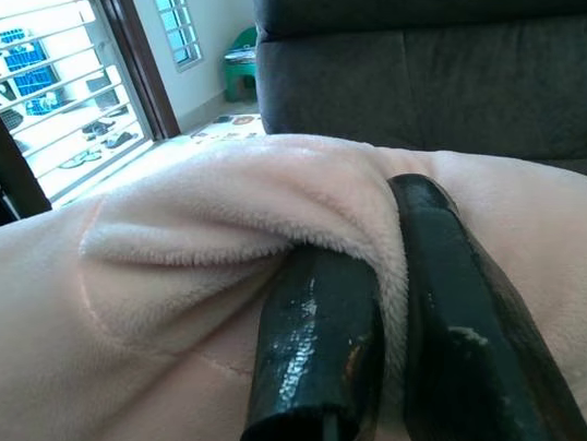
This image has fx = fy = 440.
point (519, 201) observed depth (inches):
3.6
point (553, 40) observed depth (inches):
23.1
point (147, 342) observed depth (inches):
2.9
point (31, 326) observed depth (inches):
3.1
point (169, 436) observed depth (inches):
3.2
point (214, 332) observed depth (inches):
3.0
